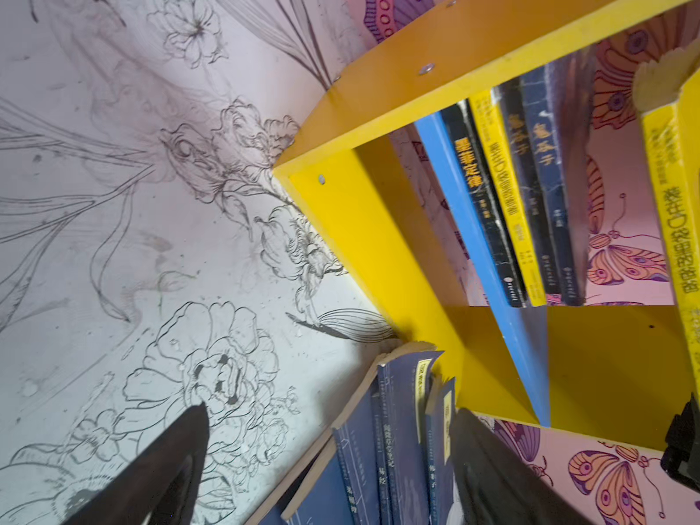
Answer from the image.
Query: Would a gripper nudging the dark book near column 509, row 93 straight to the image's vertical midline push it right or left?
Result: left
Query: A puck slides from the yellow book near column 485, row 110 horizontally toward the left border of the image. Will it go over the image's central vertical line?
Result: yes
